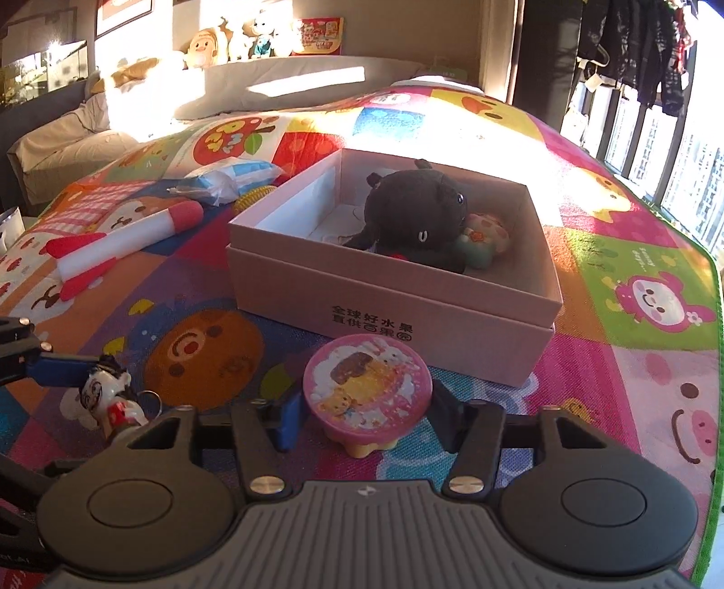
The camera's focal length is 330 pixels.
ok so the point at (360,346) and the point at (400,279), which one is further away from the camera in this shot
the point at (400,279)

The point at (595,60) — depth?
around 103.6 cm

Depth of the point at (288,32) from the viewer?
around 123.5 cm

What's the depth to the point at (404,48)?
around 121.5 cm

